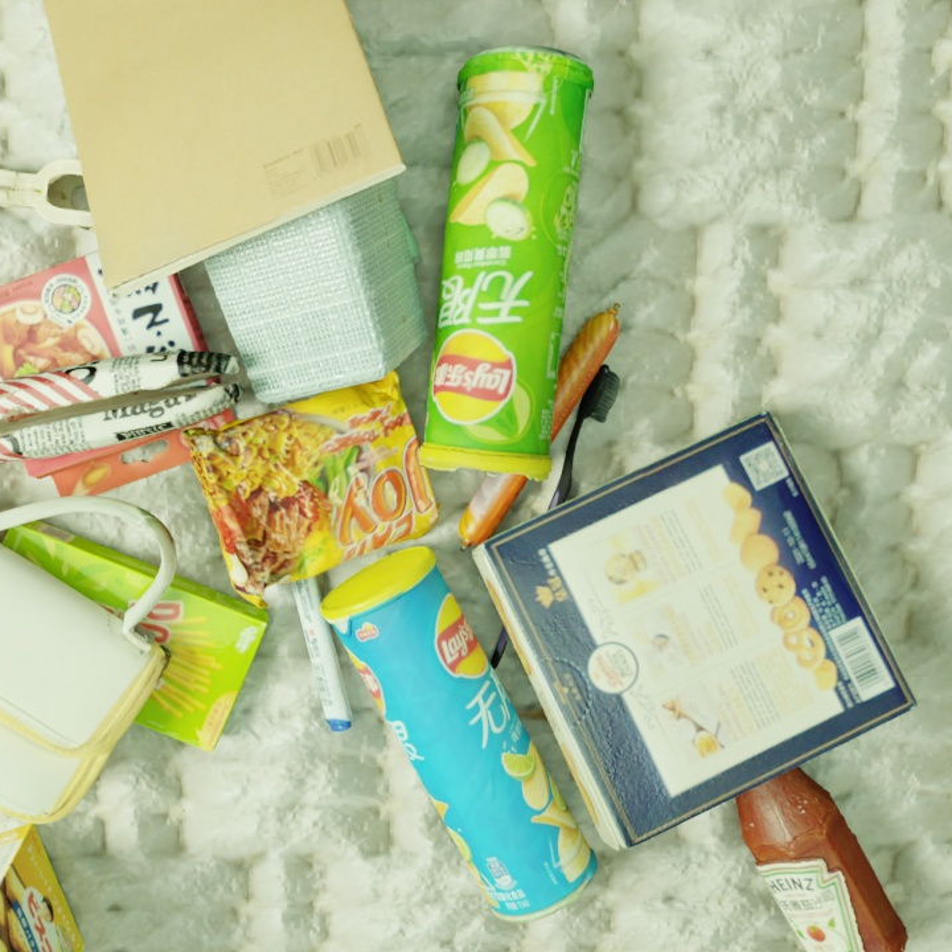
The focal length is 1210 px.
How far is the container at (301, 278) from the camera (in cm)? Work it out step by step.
Edge pixels: (228, 332), (419, 257)
Real span across the view ≈ 10.6 cm
Span in the image = sqrt((419 - 228)^2 + (332 - 257)^2) = 205 px
Distance from the camera = focal length * real span / span in the image = 1210 * 10.6 / 205 = 62.6 cm
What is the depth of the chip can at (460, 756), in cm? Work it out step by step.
Edge pixels: (368, 566), (553, 912)
Real span across the view ≈ 22.3 cm
Span in the image = sqrt((553 - 368)^2 + (912 - 566)^2) = 392 px
Distance from the camera = focal length * real span / span in the image = 1210 * 22.3 / 392 = 68.8 cm
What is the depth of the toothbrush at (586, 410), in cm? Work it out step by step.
Edge pixels: (613, 372), (490, 655)
Real span across the view ≈ 17.8 cm
Span in the image = sqrt((613 - 490)^2 + (655 - 372)^2) = 309 px
Distance from the camera = focal length * real span / span in the image = 1210 * 17.8 / 309 = 69.7 cm
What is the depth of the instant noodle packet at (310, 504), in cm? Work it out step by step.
Edge pixels: (208, 511), (420, 440)
Real span across the view ≈ 12.3 cm
Span in the image = sqrt((420 - 208)^2 + (511 - 440)^2) = 224 px
Distance from the camera = focal length * real span / span in the image = 1210 * 12.3 / 224 = 66.4 cm
